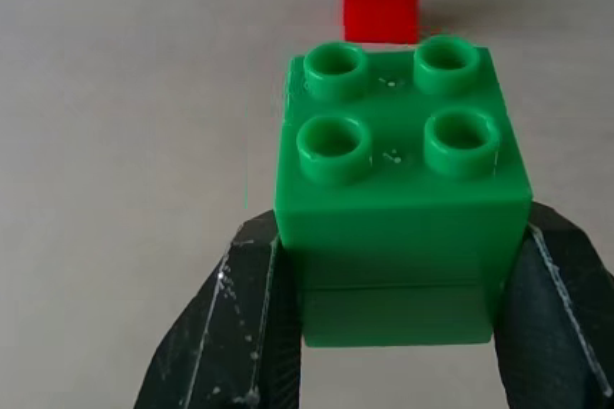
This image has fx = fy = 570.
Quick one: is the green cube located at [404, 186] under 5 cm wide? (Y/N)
Y

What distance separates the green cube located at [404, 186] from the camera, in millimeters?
73 mm

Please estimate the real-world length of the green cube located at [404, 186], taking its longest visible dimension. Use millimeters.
47 mm

